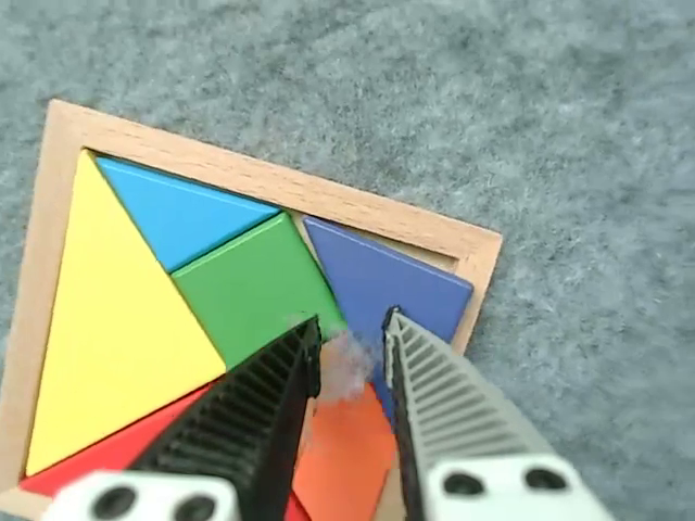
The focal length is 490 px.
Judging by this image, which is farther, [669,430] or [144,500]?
[669,430]

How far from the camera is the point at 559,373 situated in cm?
14.2

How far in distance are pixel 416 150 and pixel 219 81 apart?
56mm

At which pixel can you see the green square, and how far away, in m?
[250,289], 0.130 m

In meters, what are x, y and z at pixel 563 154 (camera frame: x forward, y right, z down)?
(0.133, 0.059, -0.028)

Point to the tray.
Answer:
[272, 180]

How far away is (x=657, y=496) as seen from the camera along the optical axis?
0.148 m

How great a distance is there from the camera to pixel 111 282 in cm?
13.0

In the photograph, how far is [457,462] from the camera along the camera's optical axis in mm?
77

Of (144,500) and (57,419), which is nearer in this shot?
(144,500)

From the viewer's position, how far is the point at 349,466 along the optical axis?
0.452 feet

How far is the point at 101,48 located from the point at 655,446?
0.632 feet

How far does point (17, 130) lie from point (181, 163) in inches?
1.92

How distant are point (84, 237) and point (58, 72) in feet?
0.148

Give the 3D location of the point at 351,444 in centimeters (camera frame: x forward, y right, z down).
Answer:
(13.7, 0.1, 5.1)

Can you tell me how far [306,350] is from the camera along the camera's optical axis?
0.116 m

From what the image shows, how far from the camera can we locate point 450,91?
0.429 feet

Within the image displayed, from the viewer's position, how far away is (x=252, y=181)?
0.418ft
